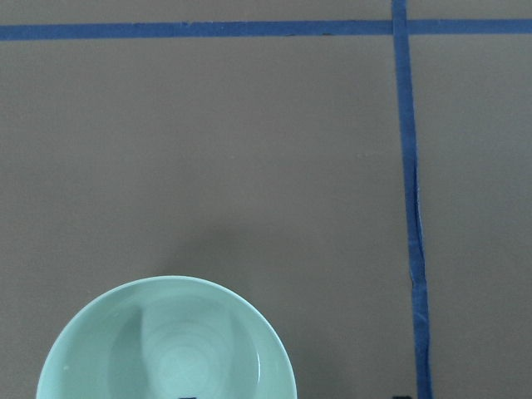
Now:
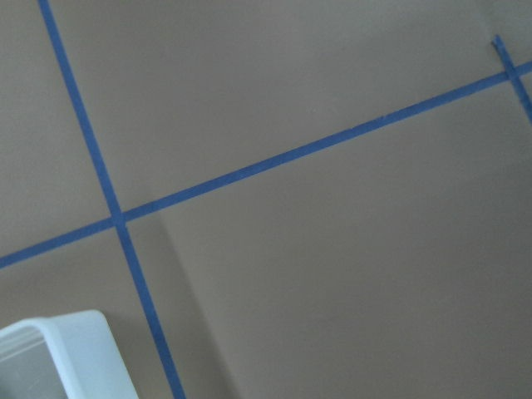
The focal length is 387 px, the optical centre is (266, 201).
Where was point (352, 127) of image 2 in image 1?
[136, 23]
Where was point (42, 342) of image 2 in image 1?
out of view
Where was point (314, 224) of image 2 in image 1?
[25, 143]
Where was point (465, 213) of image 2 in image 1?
[251, 201]
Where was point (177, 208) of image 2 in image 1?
out of view
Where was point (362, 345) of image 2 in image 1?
[27, 340]
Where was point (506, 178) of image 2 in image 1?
[332, 172]
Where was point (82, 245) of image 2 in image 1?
out of view
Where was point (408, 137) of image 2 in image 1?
[212, 65]
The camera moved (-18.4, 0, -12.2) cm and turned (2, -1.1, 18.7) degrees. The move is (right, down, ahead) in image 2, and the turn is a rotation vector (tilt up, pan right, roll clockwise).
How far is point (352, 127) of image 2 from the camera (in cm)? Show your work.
In image 1: (136, 23)
Lens distortion: small
With the camera's turn undone = (136, 23) rotated by (-2, 1.1, -18.7) degrees = (99, 89)
Parallax in x = 99 - 352 = -253 px
Pixels from centre = 99 - 266 = -167 px
Depth = (focal length * move right - pixels from centre * move ahead) / parallax = (387 * (-18.4) - (-167) * (-12.2)) / (-253) = (-7120.8 - 2037.4) / (-253) = -9158.2 / (-253) = 36.2 cm
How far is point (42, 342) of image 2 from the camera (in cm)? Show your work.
In image 1: out of view, so can't triangulate
Estimated depth ≈ 34.2 cm
